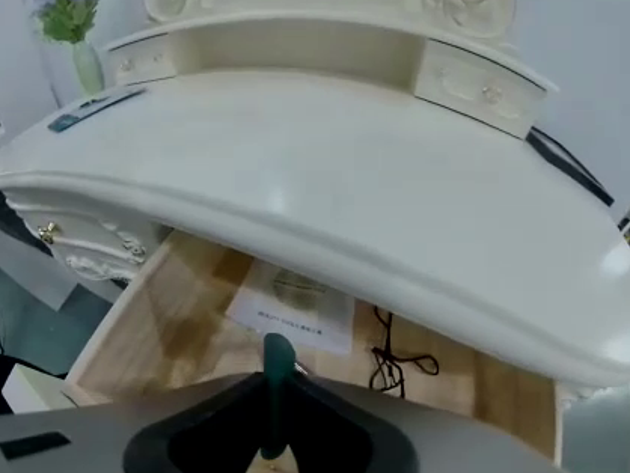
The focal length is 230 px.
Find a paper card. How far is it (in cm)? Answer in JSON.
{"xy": [297, 308], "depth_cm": 20.1}
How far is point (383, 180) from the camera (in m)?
0.111
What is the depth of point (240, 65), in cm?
34.2
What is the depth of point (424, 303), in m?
0.076
